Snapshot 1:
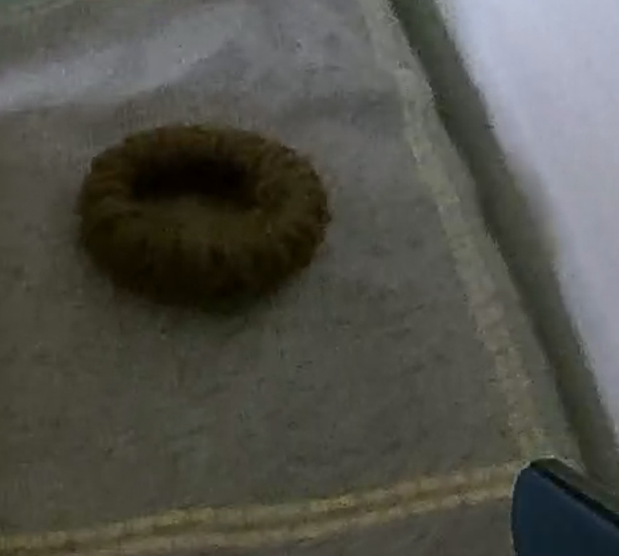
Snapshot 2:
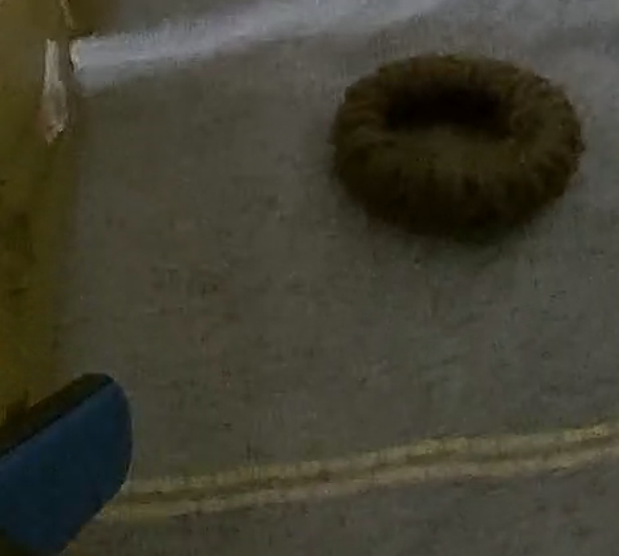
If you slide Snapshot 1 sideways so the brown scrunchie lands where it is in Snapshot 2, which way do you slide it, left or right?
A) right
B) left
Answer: A
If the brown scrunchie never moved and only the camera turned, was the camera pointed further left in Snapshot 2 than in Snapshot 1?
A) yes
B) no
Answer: A
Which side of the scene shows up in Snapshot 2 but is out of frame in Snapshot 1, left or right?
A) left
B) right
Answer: A
